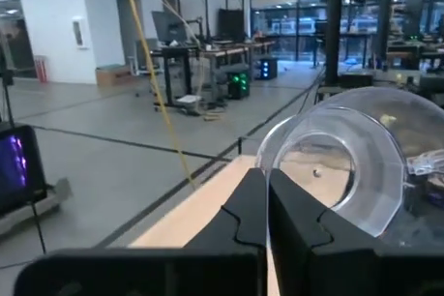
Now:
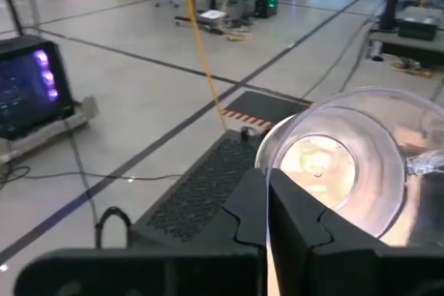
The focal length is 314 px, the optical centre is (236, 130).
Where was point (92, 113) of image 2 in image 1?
[64, 195]
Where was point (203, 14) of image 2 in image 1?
[180, 99]
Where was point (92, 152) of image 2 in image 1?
[61, 235]
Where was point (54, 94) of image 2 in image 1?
[26, 178]
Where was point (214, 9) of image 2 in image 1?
[190, 94]
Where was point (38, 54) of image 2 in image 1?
[12, 138]
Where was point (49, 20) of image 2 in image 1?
[31, 114]
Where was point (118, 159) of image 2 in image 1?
[89, 240]
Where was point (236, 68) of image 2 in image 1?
[212, 144]
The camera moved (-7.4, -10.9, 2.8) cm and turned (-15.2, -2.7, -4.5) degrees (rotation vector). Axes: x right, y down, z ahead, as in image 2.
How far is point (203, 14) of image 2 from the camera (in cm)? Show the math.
Match in image 1: (180, 99)
Lens distortion: small
Corrected for the turn = (180, 99) rotated by (15.2, 2.7, 4.5) degrees = (198, 7)
Parallax in y = 7 - 14 = -7 px, too small to triangulate
Depth by eye: about 472.8 cm
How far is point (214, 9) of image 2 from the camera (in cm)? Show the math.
Match in image 1: (190, 94)
Lens distortion: small
Corrected for the turn = (190, 94) rotated by (15.2, 2.7, 4.5) degrees = (209, 2)
Parallax in y = 2 - 9 = -7 px, too small to triangulate
Depth by eye: about 499.6 cm
